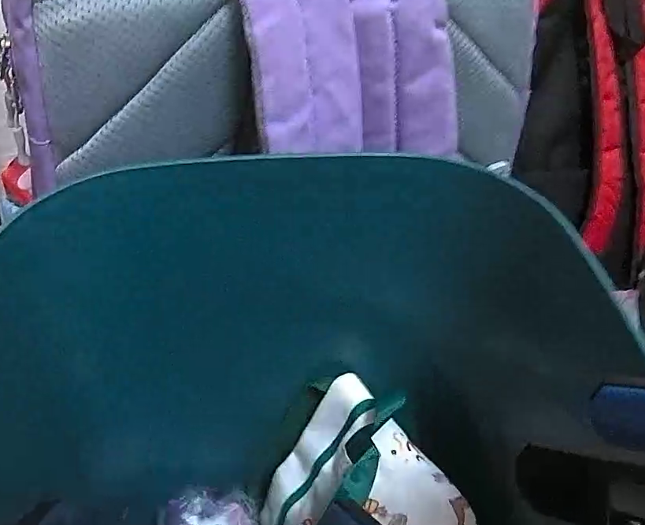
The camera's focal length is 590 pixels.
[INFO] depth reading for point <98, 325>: 9.9 inches.
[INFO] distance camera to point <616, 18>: 18.9 inches.
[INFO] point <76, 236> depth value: 9.1 inches.
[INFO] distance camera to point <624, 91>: 20.1 inches.
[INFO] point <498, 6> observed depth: 12.1 inches.
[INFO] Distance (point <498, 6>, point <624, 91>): 11.2 inches.
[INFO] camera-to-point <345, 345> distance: 12.3 inches.
